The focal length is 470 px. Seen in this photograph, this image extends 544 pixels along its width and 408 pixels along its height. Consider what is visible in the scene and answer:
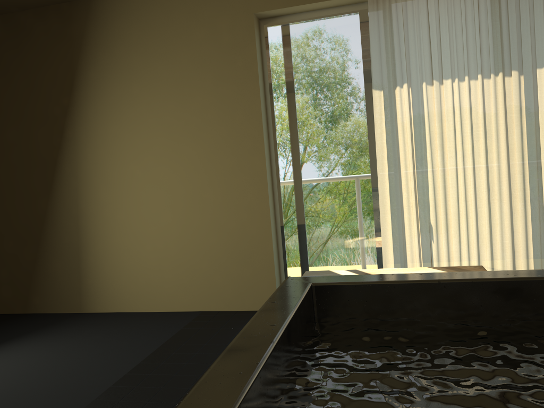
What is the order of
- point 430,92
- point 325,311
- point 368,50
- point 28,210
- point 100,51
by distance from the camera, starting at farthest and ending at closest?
point 28,210 > point 100,51 > point 368,50 > point 430,92 > point 325,311

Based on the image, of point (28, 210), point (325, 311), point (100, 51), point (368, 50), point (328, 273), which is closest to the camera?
point (325, 311)

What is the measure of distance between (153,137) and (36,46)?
1344 millimetres

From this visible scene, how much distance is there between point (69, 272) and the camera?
13.6 feet

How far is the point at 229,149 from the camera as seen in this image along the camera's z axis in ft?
12.2

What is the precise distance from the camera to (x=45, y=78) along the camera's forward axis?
4.06 m

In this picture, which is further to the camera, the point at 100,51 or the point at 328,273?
the point at 100,51

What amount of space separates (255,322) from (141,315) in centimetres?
312

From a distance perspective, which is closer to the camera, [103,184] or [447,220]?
[447,220]

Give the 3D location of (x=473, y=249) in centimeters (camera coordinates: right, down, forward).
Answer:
(142, 37, 331)

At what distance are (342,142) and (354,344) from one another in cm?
265

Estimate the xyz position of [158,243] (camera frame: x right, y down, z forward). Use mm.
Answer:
(-945, 389, 3924)

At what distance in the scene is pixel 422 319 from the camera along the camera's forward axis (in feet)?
4.29

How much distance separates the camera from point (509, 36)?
3.17m

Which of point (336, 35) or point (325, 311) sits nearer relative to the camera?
point (325, 311)

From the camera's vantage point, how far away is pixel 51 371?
2.85 metres

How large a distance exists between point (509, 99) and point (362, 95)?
102 centimetres

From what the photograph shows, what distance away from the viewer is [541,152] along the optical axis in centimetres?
318

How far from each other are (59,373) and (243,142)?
2015 millimetres

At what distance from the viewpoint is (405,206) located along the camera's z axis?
3.41 meters

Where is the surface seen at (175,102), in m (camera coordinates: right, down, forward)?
(-0.78, -0.76, 3.80)

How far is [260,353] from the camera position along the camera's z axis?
2.86 ft

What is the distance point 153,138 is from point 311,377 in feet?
10.4
